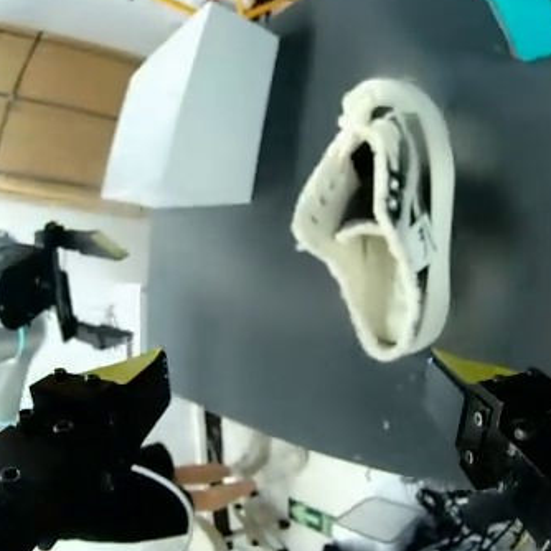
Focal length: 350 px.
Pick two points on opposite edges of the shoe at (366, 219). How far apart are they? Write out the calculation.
True size ≈ 13.5 cm
Edge pixels: (294, 216), (451, 223)
Apparent size = √((451 − 294)² + (223 − 216)²) = 157 px
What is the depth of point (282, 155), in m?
0.475
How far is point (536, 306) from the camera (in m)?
0.226
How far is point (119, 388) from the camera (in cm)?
7.4
